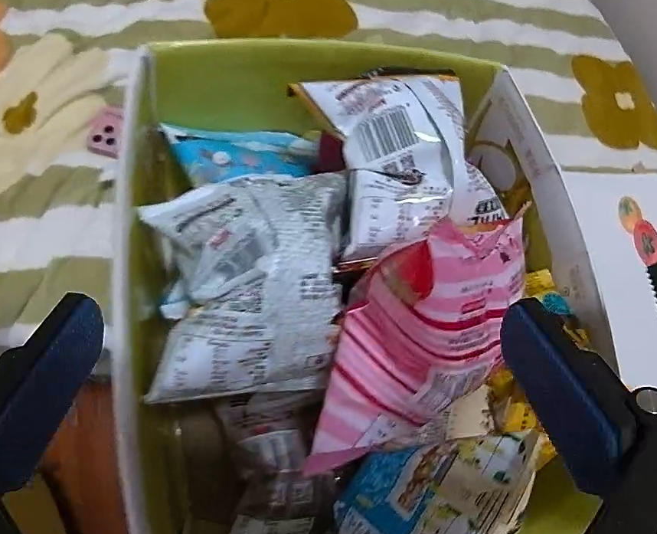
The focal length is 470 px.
[request] distance from camera to the grey packet at pixel (259, 280)? (Unit: millimeters) Number only.
[reply] 186
[request] Not the pixel distance, the real one: how far is the point at (394, 397) from the phone at pixel (106, 139)? (Unit: millimeters) Number only.
[reply] 496
[request] What's the length of the vector from the grey packet at pixel (259, 280) to the green box at pixel (132, 280)? (Unit: millimeters) Number only.
[reply] 59
[request] The pink packet at pixel (420, 310) from the point at (384, 499), distance? (Unit: millimeters) Number only.
[reply] 88
[request] Please report the distance between the lens and the pink packet at pixel (420, 310). (Unit: millimeters) Number only.
[reply] 161
[request] What's the depth of the green box at pixel (132, 280) in this frame? (Unit: millimeters) Number only.
[reply] 196
[request] Let me check the distance from the point at (506, 283) to the point at (172, 206). (Unit: millimeters) Number only.
[reply] 153
[request] Tell me which of the phone at pixel (106, 139) and the point at (384, 499) sits nearer to the lens.
[reply] point at (384, 499)
